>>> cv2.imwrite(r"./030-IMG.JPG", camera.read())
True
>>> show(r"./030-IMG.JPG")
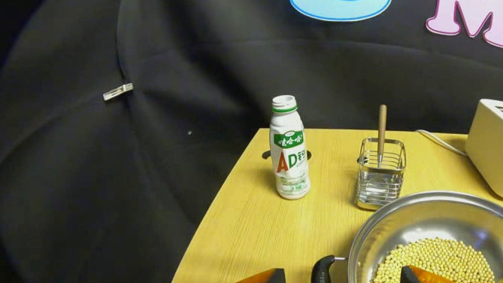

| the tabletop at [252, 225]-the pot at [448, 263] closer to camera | The pot |
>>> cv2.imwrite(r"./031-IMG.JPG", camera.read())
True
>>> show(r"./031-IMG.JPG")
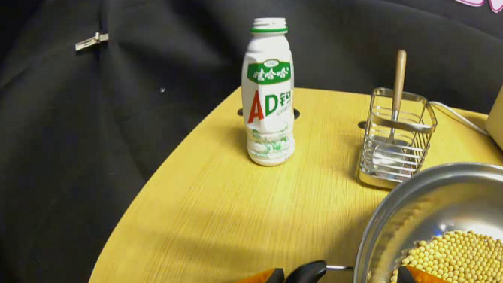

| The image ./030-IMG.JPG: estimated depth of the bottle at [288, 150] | 36.5 centimeters |
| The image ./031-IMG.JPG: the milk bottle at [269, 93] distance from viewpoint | 24.8 centimeters |
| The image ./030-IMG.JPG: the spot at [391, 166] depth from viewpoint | 36.3 centimeters |
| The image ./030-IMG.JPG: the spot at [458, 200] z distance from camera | 23.3 centimeters |
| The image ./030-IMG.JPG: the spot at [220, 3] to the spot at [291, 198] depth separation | 17.1 centimeters |
